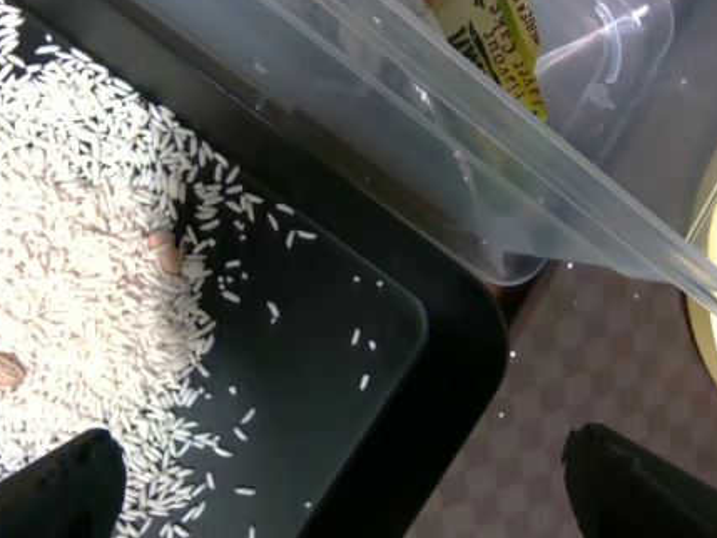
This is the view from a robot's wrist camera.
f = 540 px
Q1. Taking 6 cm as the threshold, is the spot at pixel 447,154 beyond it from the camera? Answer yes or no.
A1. Yes.

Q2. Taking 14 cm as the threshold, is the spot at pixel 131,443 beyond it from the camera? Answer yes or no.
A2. Yes.

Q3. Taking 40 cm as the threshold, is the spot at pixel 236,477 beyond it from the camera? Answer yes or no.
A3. No.

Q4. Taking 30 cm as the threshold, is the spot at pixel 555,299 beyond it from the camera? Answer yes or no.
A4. No.

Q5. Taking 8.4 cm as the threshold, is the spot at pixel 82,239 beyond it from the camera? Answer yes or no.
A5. Yes.

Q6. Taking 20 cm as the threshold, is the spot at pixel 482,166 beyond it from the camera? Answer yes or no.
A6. No.

